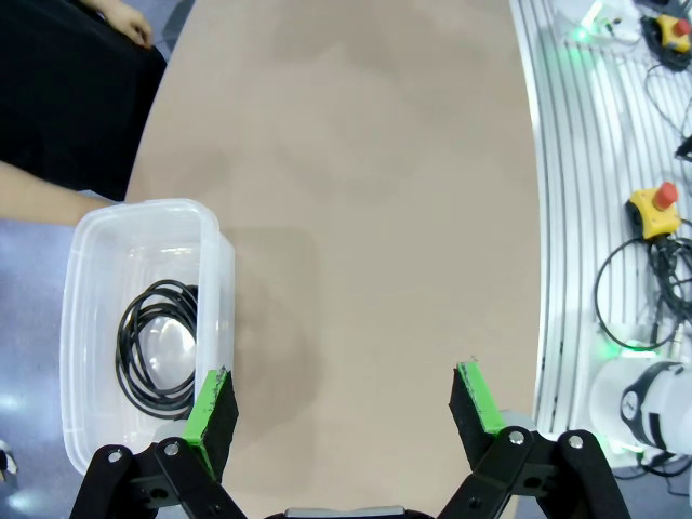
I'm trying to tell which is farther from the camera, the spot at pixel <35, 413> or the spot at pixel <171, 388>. spot at pixel <35, 413>
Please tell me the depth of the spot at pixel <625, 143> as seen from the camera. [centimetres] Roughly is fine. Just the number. 59
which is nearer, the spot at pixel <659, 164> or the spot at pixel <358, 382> spot at pixel <358, 382>
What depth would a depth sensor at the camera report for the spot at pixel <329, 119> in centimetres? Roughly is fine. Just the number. 52
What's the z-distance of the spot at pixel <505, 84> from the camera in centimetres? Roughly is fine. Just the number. 49
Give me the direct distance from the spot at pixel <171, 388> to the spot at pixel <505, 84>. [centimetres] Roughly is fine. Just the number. 61
